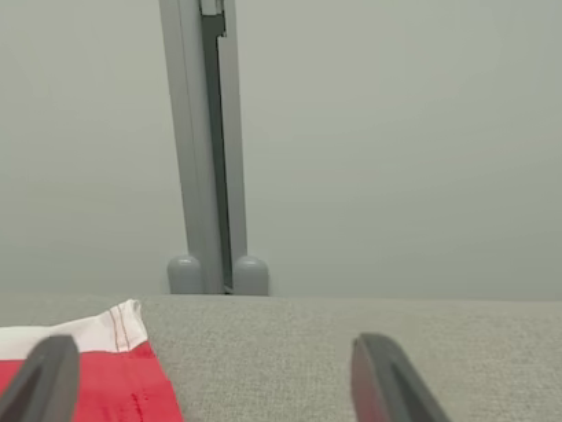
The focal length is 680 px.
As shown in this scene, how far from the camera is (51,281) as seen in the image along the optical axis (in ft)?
2.547

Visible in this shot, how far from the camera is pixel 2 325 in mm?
380

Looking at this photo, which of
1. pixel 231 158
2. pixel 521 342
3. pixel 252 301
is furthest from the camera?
pixel 231 158

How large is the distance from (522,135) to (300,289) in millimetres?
268

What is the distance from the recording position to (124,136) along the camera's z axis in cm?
70.1

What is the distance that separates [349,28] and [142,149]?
23.5 centimetres

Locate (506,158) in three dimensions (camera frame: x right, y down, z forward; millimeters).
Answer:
(210, -47, 679)

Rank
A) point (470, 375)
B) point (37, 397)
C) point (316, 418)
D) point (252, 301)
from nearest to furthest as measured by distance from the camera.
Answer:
point (37, 397), point (316, 418), point (470, 375), point (252, 301)

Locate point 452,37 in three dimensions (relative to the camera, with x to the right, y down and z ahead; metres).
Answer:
(0.148, -0.150, 0.640)

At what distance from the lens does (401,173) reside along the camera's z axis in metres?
0.694

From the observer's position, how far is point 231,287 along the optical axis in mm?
769

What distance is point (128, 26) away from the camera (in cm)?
65.9

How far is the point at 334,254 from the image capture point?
0.736 meters

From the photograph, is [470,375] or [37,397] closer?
[37,397]

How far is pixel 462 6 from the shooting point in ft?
2.067

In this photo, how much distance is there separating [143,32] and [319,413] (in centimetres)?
47.3

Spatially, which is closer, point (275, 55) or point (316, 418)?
point (316, 418)

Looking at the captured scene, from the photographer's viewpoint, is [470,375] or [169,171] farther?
[169,171]

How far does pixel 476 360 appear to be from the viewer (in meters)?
0.337

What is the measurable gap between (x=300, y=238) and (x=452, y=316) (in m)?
0.351

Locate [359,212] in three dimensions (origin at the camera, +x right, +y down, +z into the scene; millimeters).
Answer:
(78, 3, 714)

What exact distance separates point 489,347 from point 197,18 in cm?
43.8

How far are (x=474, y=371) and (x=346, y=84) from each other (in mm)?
388
